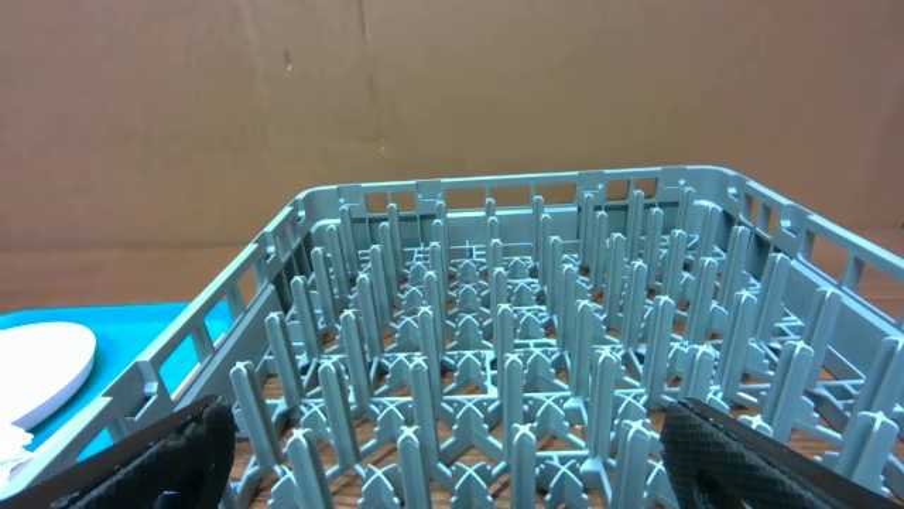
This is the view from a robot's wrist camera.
To be level with the grey rack located at column 537, row 352, the gripper must still advance 22 centimeters.
The left-right offset of the grey rack located at column 537, row 352 with respect to the end effector is 7 centimeters to the right.
